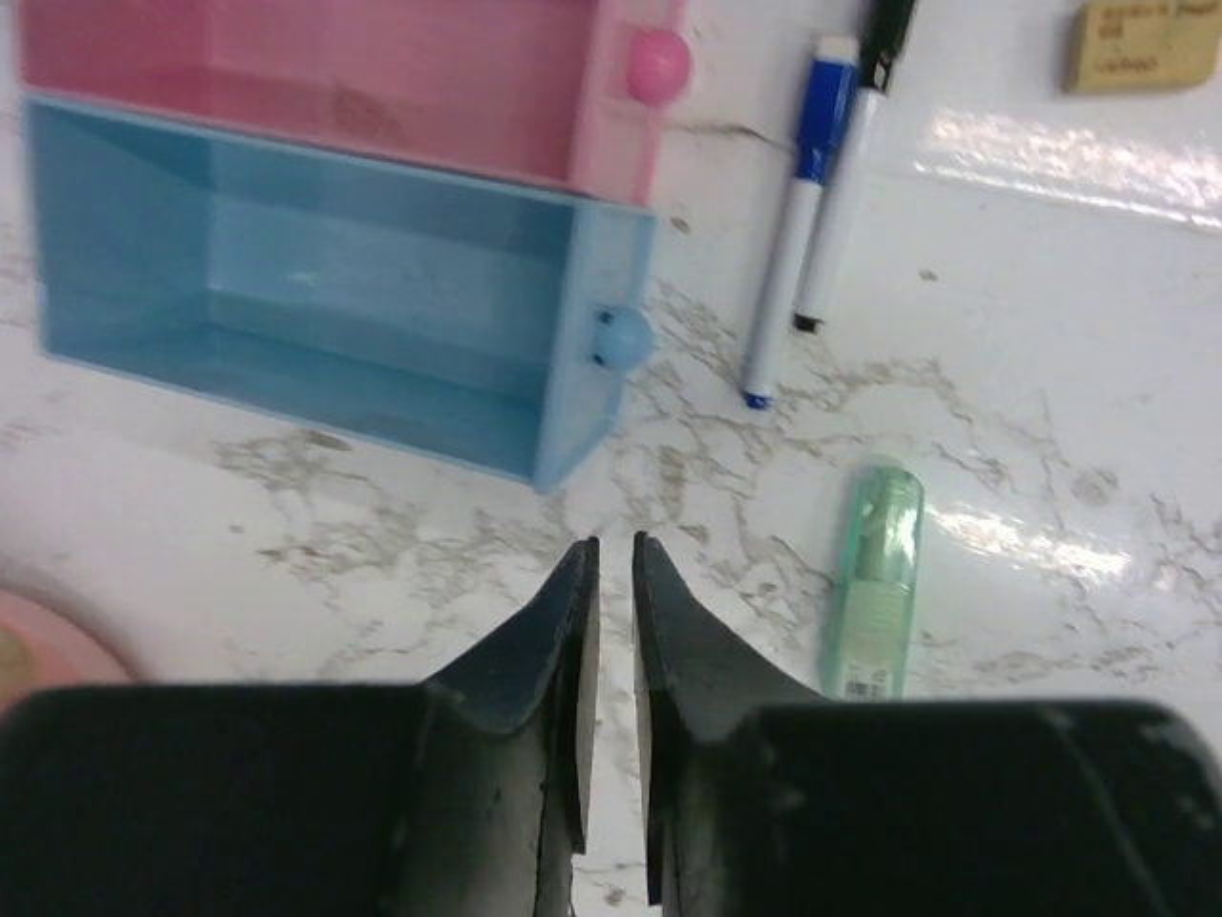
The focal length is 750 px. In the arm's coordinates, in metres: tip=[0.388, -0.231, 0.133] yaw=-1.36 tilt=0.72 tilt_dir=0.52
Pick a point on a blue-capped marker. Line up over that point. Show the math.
Blue-capped marker: at (833, 75)
Going straight down, the gripper lands at: (706, 450)
Error right in the picture ≈ 0.039 m
Error up in the picture ≈ 0.113 m
Picture right, in the arm's axes = (cos(yaw), sin(yaw)) = (cos(-1.36), sin(-1.36)) = (0.209, -0.978)
Picture up, in the arm's axes = (-sin(yaw), cos(yaw)) = (0.978, 0.209)
Move = error right × picture right + error up × picture up = 0.039 × (0.209, -0.978) + 0.113 × (0.978, 0.209) = (0.119, -0.015) m
Target = tip + move = (0.388, -0.231) + (0.119, -0.015) = (0.507, -0.246) m
Length of the move = √(0.119² + (-0.015)²) = 0.120 m
Lined up to begin with (within 0.02 m)? 0.120 ≥ 0.02, so no
